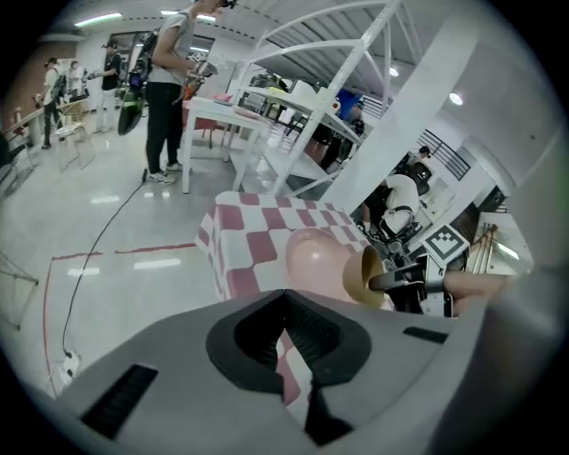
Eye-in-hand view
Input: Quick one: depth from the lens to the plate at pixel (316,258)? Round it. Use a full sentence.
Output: From the viewpoint of this photo, the plate at pixel (316,258) is 36 centimetres away.
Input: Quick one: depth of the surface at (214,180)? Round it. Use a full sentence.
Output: From the viewpoint of this photo, the surface at (214,180) is 136 centimetres away.
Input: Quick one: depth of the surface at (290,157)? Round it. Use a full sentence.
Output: From the viewpoint of this photo, the surface at (290,157) is 72 centimetres away.
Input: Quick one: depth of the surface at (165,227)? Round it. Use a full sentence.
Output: From the viewpoint of this photo, the surface at (165,227) is 81 centimetres away.
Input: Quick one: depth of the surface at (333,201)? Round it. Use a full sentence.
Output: From the viewpoint of this photo, the surface at (333,201) is 101 centimetres away.
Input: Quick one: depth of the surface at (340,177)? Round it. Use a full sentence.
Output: From the viewpoint of this photo, the surface at (340,177) is 93 centimetres away.
